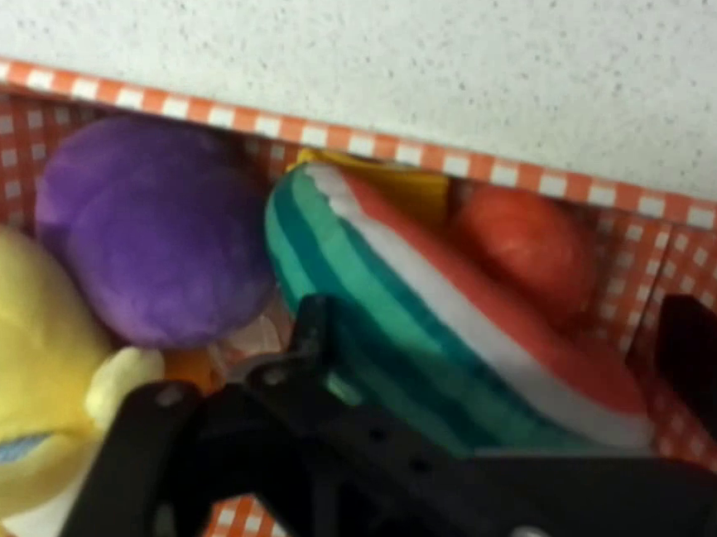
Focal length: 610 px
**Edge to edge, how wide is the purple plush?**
about 58mm

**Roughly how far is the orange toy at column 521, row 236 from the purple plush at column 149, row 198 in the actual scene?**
about 108mm

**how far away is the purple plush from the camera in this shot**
about 173mm

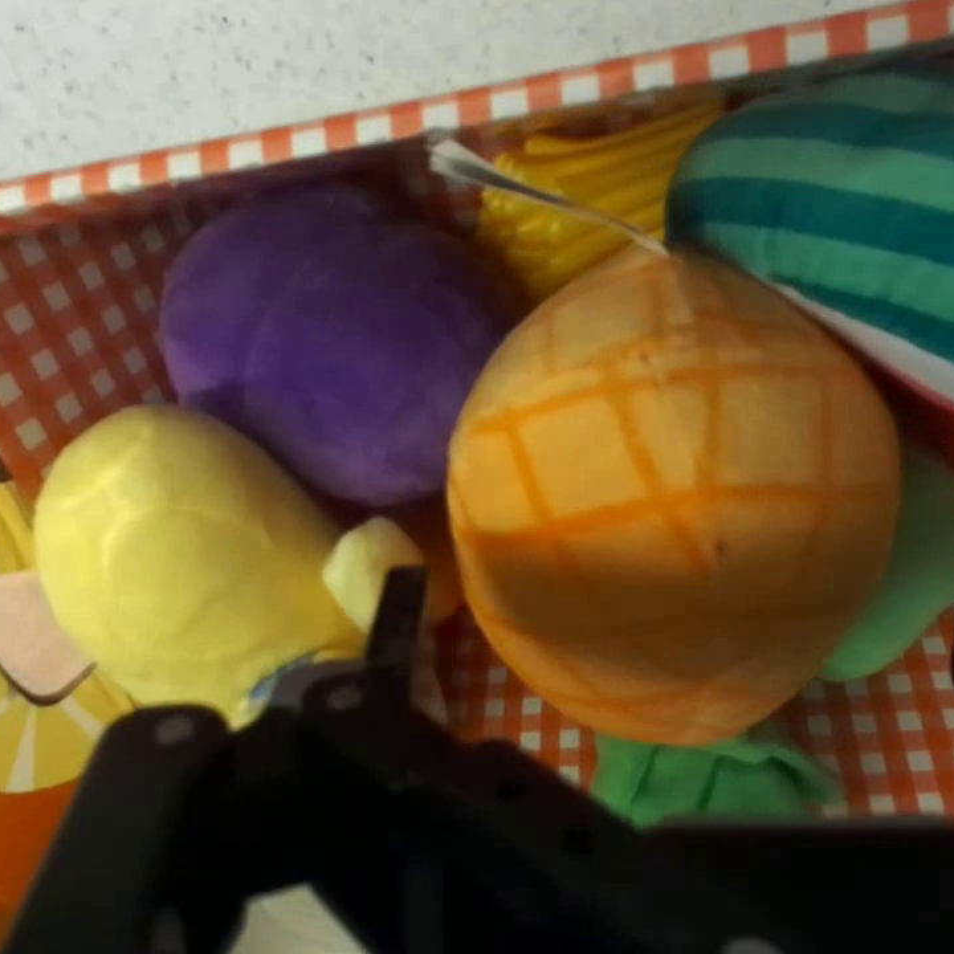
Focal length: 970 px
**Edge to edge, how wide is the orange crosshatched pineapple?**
about 76mm

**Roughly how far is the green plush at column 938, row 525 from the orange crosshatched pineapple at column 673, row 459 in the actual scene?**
about 95mm

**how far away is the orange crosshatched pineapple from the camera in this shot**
about 147mm

